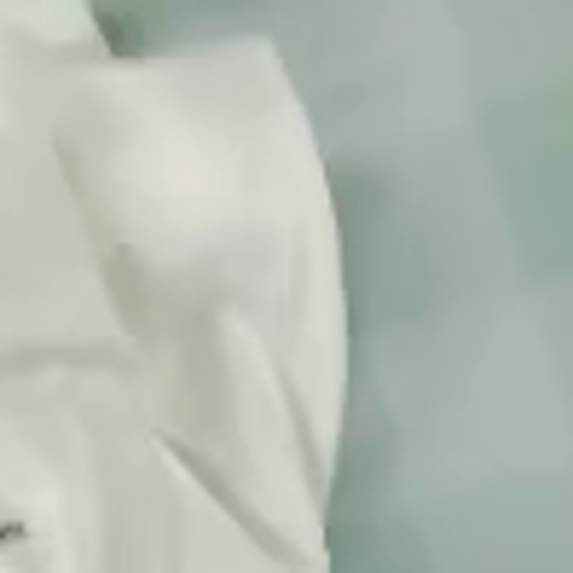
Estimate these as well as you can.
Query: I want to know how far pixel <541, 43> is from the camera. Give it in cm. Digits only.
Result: 33.1
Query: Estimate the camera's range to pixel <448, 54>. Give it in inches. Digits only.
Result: 13.0
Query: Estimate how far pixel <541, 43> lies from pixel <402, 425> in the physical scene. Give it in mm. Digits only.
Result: 93
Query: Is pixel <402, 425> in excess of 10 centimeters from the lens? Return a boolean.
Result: true
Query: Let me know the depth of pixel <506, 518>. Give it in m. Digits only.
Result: 0.317
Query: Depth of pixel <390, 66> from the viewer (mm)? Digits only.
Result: 331
